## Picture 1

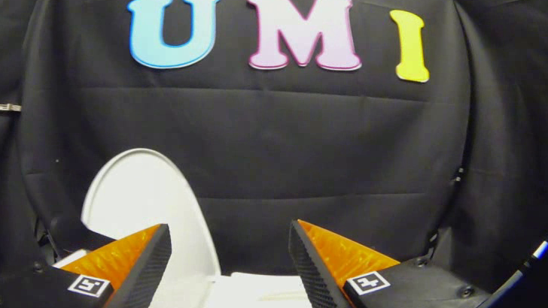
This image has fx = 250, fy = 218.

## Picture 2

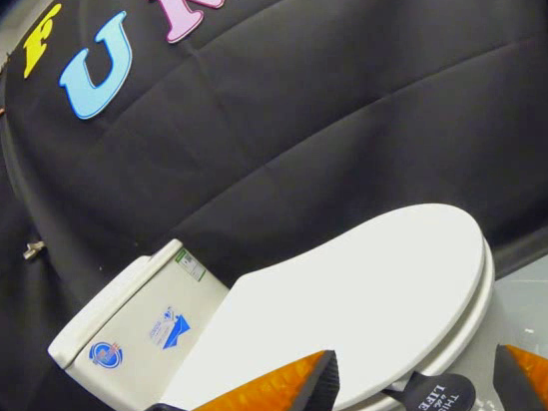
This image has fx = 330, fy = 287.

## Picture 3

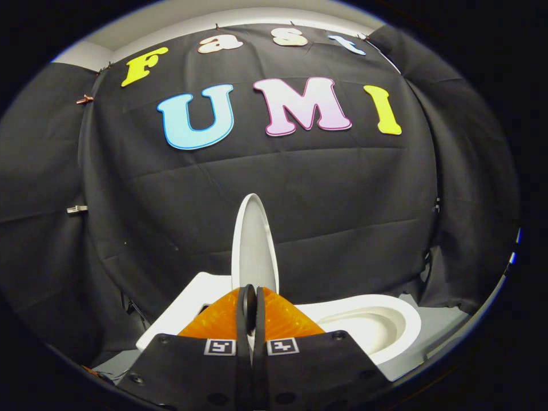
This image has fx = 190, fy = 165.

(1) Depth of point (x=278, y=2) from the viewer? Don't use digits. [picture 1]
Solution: sixty-six centimetres
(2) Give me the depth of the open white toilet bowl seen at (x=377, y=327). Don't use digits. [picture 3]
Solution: forty centimetres
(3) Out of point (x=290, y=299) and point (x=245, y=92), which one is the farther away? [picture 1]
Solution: point (x=245, y=92)
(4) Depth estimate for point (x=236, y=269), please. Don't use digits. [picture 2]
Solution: eighty-four centimetres
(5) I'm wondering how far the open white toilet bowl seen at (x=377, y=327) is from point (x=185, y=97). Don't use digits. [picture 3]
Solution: one hundred twenty centimetres
